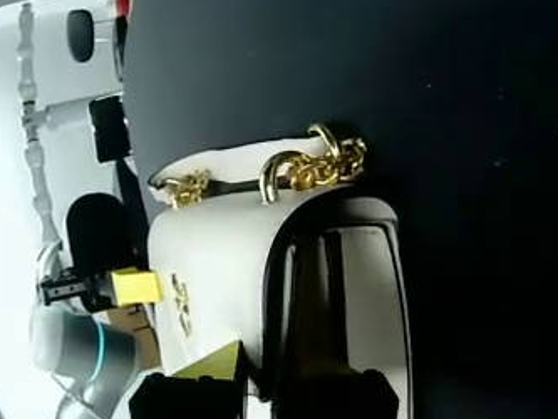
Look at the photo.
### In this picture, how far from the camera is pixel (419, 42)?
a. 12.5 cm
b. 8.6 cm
b.

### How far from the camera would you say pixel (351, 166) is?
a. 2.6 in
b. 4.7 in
b.

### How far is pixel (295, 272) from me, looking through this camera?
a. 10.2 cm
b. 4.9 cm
a.

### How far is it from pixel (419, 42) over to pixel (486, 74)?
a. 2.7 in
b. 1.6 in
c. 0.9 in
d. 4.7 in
c.

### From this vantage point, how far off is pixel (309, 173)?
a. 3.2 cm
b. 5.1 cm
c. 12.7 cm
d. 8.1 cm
c.

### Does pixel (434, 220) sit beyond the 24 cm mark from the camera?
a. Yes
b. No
b.

